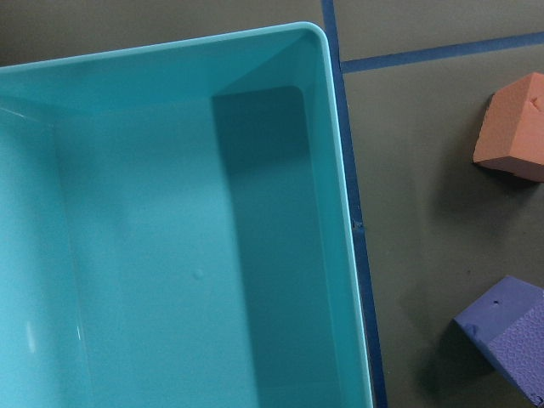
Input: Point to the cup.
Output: Not found.
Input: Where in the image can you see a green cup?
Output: No green cup in view.
